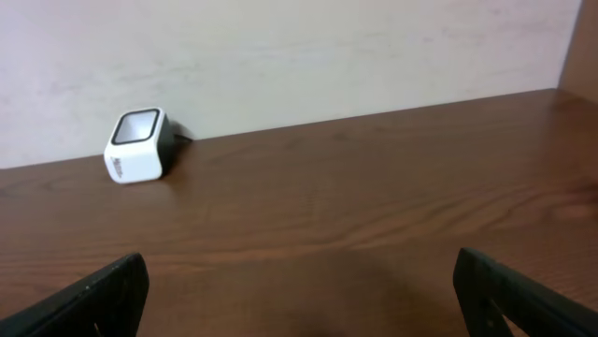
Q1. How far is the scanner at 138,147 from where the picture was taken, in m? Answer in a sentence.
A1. From the lens, the scanner at 138,147 is about 0.479 metres away.

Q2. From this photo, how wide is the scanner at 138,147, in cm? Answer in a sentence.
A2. Width-wise, the scanner at 138,147 comes in at 11.9 centimetres.

